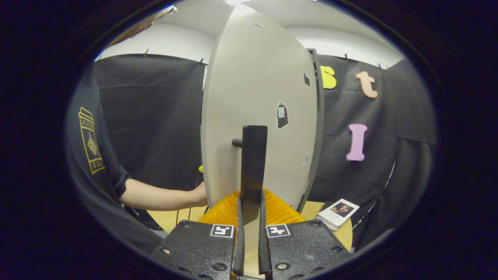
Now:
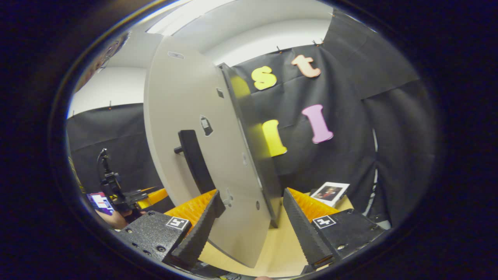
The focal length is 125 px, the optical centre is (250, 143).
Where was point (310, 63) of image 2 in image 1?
[372, 83]
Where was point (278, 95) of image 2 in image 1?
[332, 99]
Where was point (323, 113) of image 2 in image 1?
[365, 135]
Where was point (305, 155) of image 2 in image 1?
[334, 167]
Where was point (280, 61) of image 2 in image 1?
[344, 68]
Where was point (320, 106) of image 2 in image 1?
[365, 127]
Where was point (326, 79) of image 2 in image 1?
[379, 104]
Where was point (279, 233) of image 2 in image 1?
hidden
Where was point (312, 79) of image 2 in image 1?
[368, 99]
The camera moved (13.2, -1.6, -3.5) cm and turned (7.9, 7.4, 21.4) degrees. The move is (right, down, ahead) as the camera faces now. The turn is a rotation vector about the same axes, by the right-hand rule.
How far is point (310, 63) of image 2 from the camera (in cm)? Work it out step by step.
Match in image 1: (372, 83)
Lens distortion: too large to triangulate
Depth ≈ 67.3 cm
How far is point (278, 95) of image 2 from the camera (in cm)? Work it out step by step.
Match in image 1: (332, 99)
Lens distortion: too large to triangulate
Depth ≈ 79.4 cm
